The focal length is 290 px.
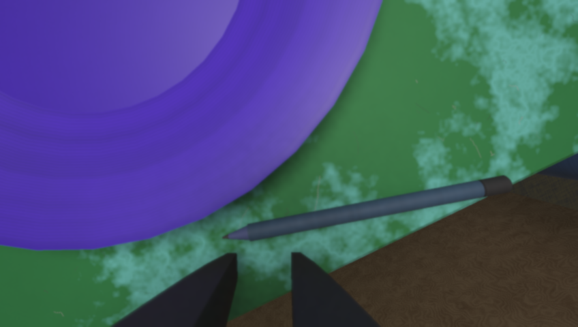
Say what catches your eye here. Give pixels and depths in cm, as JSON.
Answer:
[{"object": "pen", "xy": [373, 208], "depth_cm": 12.1}]

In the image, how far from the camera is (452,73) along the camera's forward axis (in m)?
0.122

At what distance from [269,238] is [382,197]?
0.172 feet

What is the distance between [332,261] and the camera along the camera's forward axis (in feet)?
0.429

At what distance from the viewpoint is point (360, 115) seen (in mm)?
124

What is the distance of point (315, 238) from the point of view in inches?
5.10

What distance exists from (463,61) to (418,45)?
2.0 centimetres

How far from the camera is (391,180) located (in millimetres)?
127

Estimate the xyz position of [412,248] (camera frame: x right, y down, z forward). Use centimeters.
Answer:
(31.2, 21.6, 74.0)

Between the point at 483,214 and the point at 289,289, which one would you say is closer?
the point at 289,289

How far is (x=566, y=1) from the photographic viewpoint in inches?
4.71

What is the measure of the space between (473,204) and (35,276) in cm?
91.0

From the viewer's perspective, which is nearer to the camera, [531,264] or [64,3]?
[64,3]

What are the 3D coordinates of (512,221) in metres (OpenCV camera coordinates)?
(0.498, 0.130, 0.655)

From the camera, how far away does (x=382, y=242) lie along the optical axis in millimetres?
130

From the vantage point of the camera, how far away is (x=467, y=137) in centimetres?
12.5

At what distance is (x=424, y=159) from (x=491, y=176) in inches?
1.21
